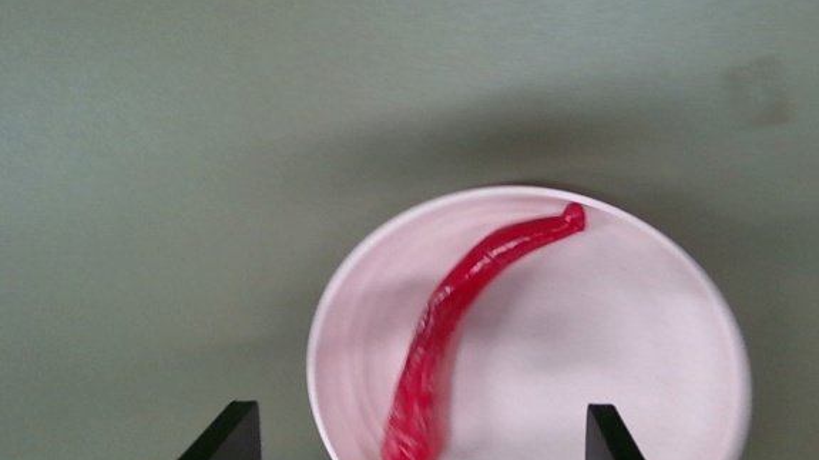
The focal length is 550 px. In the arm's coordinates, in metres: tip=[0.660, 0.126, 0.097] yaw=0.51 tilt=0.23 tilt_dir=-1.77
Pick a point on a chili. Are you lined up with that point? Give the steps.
Chili: pixel (433, 332)
Where the gripper would land: (466, 295)
Gap right in the picture ~ -0.015 m
Gap up in the picture ~ -0.016 m
Picture right, in the arm's axes = (cos(yaw), sin(yaw)) = (cos(0.51), sin(0.51)) = (0.873, 0.488)
Picture up, in the arm's axes = (-sin(yaw), cos(yaw)) = (-0.488, 0.873)
Move = gap right * picture right + gap up * picture up = -0.015 * (0.873, 0.488) + (-0.016) * (-0.488, 0.873) = (-0.005, -0.021) m
New position = tip + move = (0.660, 0.126) + (-0.005, -0.021) = (0.655, 0.105) m
Length of the move = sqrt((-0.005)**2 + (-0.021)**2) = 0.022 m
Lined up (within 0.02 m)? 0.022 >= 0.02, so no
